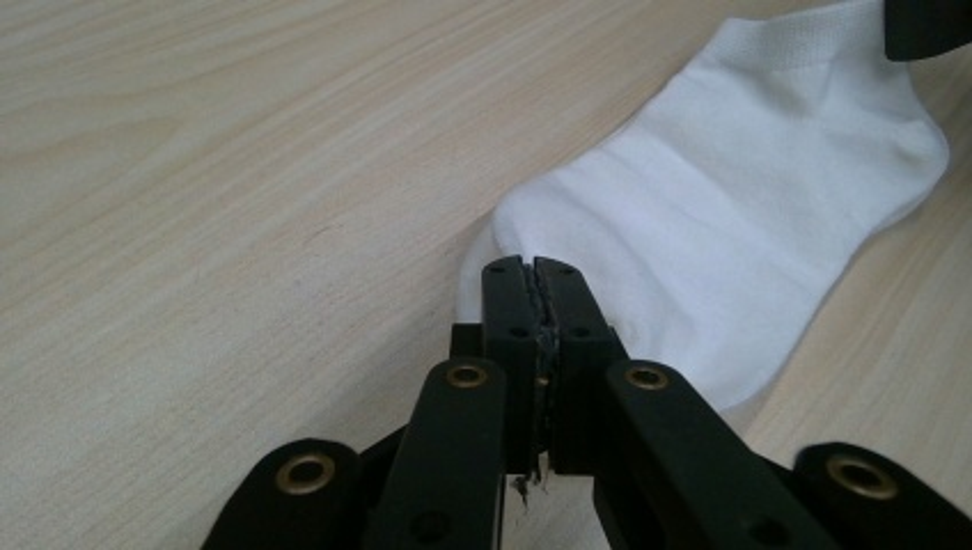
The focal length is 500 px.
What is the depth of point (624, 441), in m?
0.063
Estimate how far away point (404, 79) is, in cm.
17.3
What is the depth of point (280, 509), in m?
0.053
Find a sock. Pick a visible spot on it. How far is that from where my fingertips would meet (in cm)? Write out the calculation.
Where the fingertips would meet: at (528, 308), depth ≈ 11.4 cm
Sock: at (709, 216), depth ≈ 15.4 cm
Forward = object depth − fingertip depth = 15.4 − 11.4 = 4.0 cm
Right of the fingertips ≈ 6.0 cm
Down from the fingertips ≈ -2.6 cm
Distance = √(forward² + right² + down²) = √(4.0² + 6.0² + (-2.6)²) = 7.7 cm
